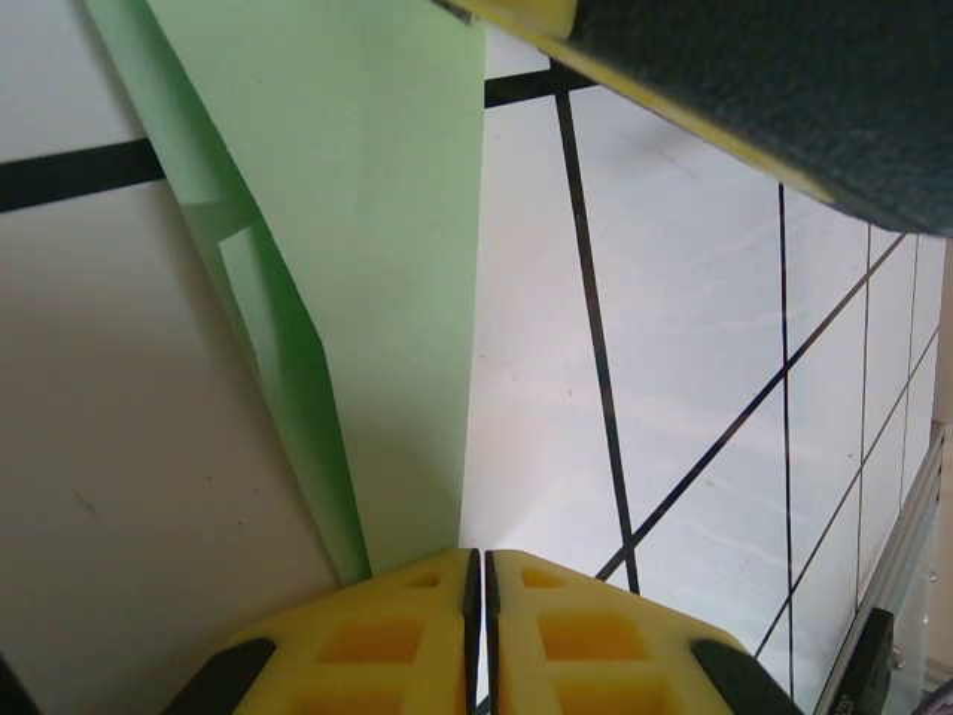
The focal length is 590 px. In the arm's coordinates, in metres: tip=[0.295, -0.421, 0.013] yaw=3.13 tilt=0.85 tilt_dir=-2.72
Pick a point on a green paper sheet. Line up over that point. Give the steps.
Green paper sheet: pixel (256, 289)
Spot straight below the gripper: (460, 564)
Error right in the image ≈ -0.033 m
Error up in the image ≈ 0.046 m
Image right, in the arm's axes = (cos(yaw), sin(yaw)) = (cos(3.13), sin(3.13)) = (-1.000, 0.012)
Image up, in the arm's axes = (-sin(yaw), cos(yaw)) = (-0.012, -1.000)
Move = error right × image right + error up × image up = -0.033 × (-1.000, 0.012) + 0.046 × (-0.012, -1.000) = (0.032, -0.046) m
Goal = tip + move = (0.295, -0.421) + (0.032, -0.046) = (0.327, -0.467) m
Length of the move = √(0.032² + (-0.046)²) = 0.056 m
Lined up to begin with (within 0.02 m)? 0.056 ≥ 0.02, so no
